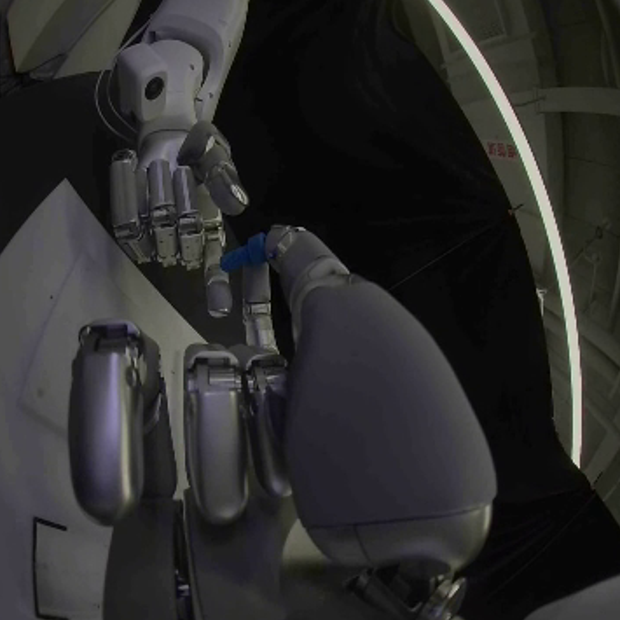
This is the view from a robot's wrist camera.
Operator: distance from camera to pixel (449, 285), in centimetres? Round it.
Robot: 85
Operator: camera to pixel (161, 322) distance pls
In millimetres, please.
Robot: 221
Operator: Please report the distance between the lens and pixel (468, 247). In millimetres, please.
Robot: 883
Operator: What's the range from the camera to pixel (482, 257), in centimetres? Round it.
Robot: 85
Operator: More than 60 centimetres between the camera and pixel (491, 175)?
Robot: Yes
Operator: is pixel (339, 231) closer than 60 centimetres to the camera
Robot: No
